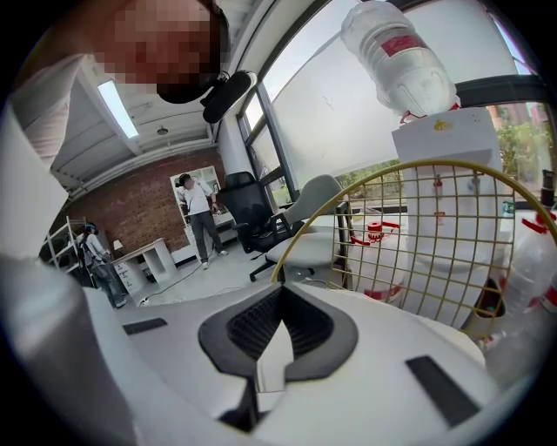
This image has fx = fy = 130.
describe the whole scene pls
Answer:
A wide fisheye view looks past a white gripper with a dark, ridged part into a room with a brick wall and tall windows. A yellowish wire grid basket and clear plastic bottles with red labels or caps are on the right, with a black chair and a grey chair further back. One person with a blurred face leans in at the top left, and others stand in the background.
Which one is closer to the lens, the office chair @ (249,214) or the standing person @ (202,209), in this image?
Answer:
The office chair.
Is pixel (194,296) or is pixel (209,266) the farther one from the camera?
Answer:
Pixel (209,266).
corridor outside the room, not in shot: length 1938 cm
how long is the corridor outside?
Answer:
1938 cm
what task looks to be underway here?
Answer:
Unclear, maybe handling items near the wire basket.
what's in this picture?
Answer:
A fisheye gripper view of a bright room with a yellowish wire basket, large plastic bottles, office chairs and a few people.
